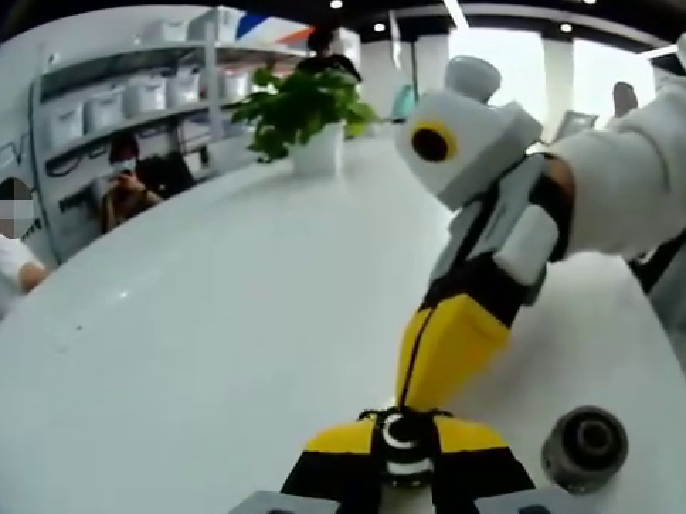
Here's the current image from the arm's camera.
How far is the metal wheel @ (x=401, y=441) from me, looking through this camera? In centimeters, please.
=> About 11 cm.
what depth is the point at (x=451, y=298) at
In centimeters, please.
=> About 11 cm.
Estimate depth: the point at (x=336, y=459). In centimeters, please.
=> About 7 cm.
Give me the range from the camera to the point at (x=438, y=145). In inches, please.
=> About 6 in.
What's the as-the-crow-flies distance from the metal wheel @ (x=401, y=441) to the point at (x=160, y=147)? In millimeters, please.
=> About 2843 mm.
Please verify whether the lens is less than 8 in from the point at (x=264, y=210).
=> No.
